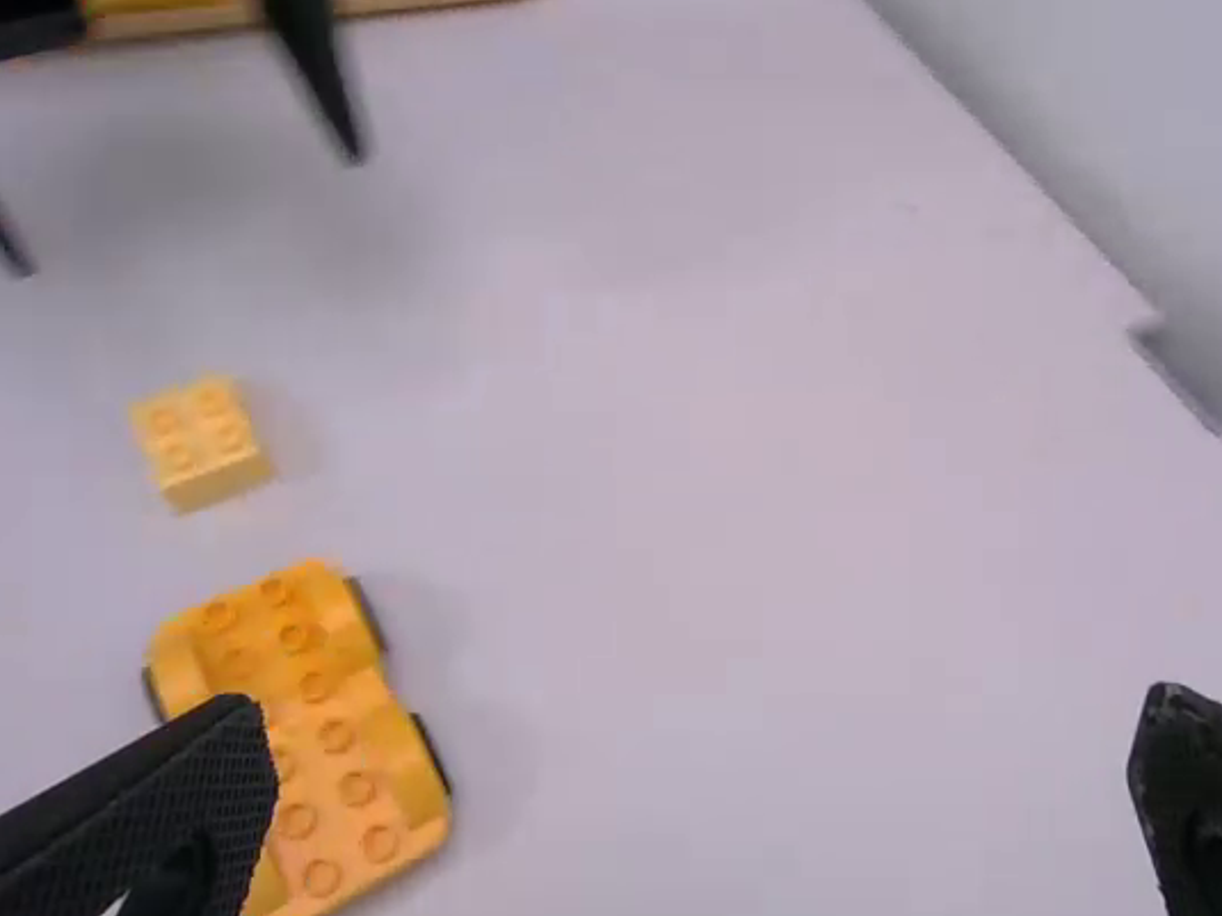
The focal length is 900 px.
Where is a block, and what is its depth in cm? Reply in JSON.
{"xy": [195, 430], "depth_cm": 29.1}
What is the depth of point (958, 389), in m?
0.40
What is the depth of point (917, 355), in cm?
40.1
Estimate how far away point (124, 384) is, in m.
0.32
